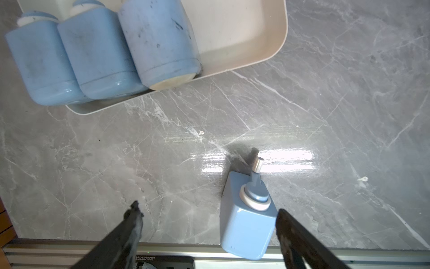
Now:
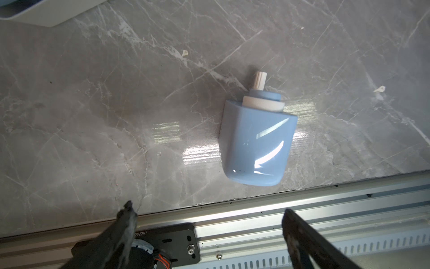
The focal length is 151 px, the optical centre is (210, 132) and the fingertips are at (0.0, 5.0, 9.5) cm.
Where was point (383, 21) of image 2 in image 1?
[367, 129]
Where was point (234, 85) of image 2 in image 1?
[237, 160]
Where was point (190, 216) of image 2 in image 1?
[191, 251]
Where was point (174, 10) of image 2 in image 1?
[196, 103]
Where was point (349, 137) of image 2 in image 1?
[333, 212]
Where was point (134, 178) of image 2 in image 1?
[151, 216]
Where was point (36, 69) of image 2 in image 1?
[90, 130]
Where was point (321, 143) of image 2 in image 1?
[308, 213]
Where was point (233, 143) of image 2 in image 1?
[227, 225]
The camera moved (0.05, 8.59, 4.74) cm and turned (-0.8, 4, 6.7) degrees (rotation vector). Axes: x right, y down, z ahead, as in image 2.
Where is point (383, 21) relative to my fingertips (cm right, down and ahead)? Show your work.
Match in image 1: (367, 129)
Lens distortion: small, but non-square pixels can throw off triangulation
Depth by eye: about 17.0 cm
Right of the camera: about 19.5 cm
Down from the camera: about -11.7 cm
Offset = (right, down, depth) - fingertips = (19.5, -11.7, 17.0) - (0.0, 5.0, 9.5) = (19.5, -16.7, 7.5) cm
Between the fingers? no
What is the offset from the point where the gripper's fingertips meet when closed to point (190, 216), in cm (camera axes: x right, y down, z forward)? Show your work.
Match in image 1: (191, 251)
Lens distortion: small, but non-square pixels can throw off triangulation
Depth by eye: about 23.4 cm
Right of the camera: about -3.2 cm
Down from the camera: about 12.2 cm
Offset = (right, down, depth) - fingertips = (-3.2, 12.2, 23.4) - (0.0, 5.0, 9.5) = (-3.2, 7.2, 13.9) cm
Between the fingers? no
